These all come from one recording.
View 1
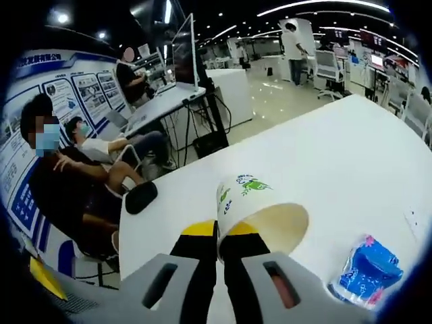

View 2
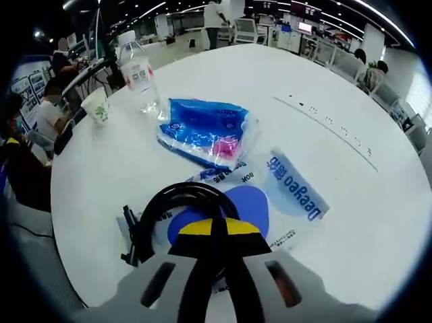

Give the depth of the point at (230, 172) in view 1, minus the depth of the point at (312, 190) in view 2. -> 7.0 inches
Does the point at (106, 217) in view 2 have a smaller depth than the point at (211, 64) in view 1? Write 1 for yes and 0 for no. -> 1
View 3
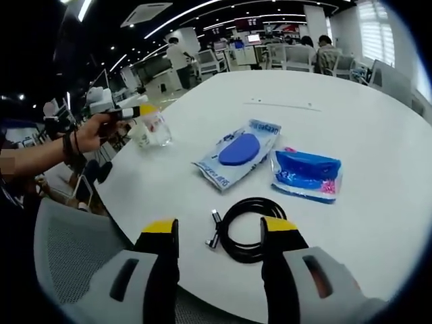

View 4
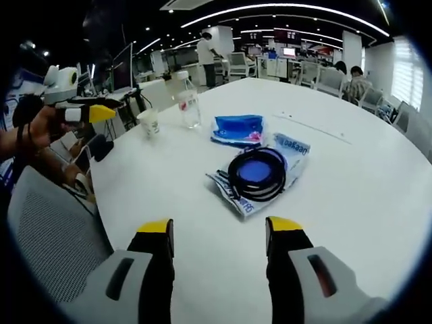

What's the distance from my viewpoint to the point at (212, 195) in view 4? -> 9.5 inches
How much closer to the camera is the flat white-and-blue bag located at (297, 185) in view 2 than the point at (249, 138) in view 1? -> 9.4 inches
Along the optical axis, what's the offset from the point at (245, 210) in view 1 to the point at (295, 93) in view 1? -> 92.7 inches
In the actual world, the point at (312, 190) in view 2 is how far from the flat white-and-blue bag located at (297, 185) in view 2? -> 0.8 inches
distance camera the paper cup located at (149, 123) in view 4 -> 14.9 inches
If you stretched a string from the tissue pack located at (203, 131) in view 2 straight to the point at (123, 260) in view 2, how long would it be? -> 8.1 inches
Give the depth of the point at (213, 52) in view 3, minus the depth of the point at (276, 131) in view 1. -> 74.6 inches
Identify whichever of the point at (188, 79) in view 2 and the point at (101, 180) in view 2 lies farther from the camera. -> The point at (188, 79) in view 2
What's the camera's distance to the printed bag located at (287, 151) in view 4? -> 11.4 inches
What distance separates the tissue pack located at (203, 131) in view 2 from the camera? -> 7.7 inches
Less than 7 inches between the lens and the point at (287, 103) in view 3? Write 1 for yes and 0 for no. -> 0
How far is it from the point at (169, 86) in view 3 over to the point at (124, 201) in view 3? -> 195.0 inches
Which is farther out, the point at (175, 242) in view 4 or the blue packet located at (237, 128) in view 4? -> The blue packet located at (237, 128) in view 4
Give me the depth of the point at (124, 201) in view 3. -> 12.5 inches
